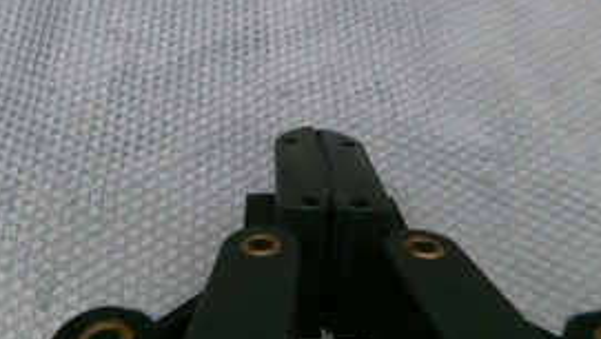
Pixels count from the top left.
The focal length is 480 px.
Question: Looking at this photo, what's the depth of the spot at (56, 74)? Reply in plain English.
Answer: 131 mm or so.

Question: Looking at this photo, what's the depth of the spot at (484, 251)? Reply in plain English.
Answer: 111 mm or so.

Question: Looking at this photo, what's the depth of the spot at (200, 111)? Reply in plain English.
Answer: 131 mm or so.

Question: Looking at this photo, what's the depth of the spot at (584, 200)? Reply in plain English.
Answer: 130 mm or so.

Question: Looking at this photo, what's the depth of the spot at (49, 304)? Reply in plain English.
Answer: 107 mm or so.

Question: Looking at this photo, what's the depth of the spot at (533, 29)? Reply in plain English.
Answer: 151 mm or so.

